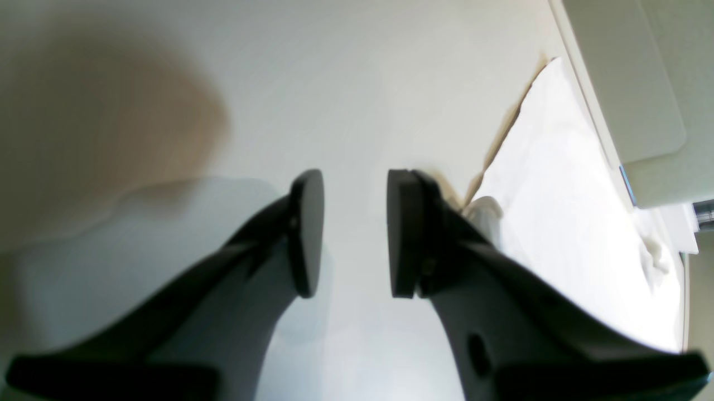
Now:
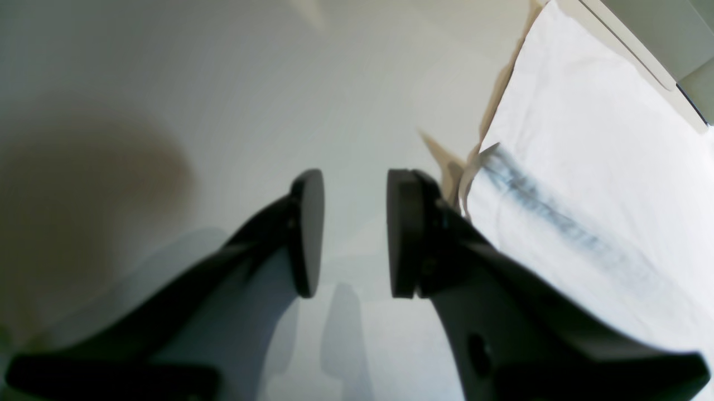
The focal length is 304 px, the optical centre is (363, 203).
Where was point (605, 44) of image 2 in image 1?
[583, 114]
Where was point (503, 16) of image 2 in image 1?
[520, 57]
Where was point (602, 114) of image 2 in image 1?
[571, 177]
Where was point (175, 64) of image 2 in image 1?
out of view
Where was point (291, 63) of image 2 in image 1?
[331, 24]
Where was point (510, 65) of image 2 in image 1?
[516, 107]
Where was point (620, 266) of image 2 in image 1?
hidden
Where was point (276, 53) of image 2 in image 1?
[317, 6]
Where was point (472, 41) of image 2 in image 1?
[493, 71]
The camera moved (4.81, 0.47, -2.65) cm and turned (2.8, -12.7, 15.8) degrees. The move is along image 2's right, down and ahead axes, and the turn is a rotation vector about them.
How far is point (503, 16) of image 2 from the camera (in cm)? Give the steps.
Match in image 1: (520, 57)
Lens distortion: small
Without the rotation = (520, 57) rotated by (-2.8, 12.7, -15.8) degrees = (559, 6)
Parallax in x = 559 - 503 = 56 px
Pixels from centre = 559 - 363 = 196 px
Depth = (focal length × move right - pixels from centre × move ahead) / parallax = (304 × 4.81 - 196 × (-2.65)) / 56 = (1462.24 - (-519.4)) / 56 = 1981.64 / 56 = 35.4 cm
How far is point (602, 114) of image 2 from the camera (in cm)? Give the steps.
Match in image 1: (571, 177)
Lens distortion: small
Without the rotation = (571, 177) rotated by (-2.8, 12.7, -15.8) degrees = (669, 111)
Parallax in x = 669 - 602 = 67 px
Pixels from centre = 669 - 363 = 306 px
Depth = (focal length × move right - pixels from centre × move ahead) / parallax = (304 × 4.81 - 306 × (-2.65)) / 67 = (1462.24 - (-810.9)) / 67 = 2273.14 / 67 = 33.9 cm
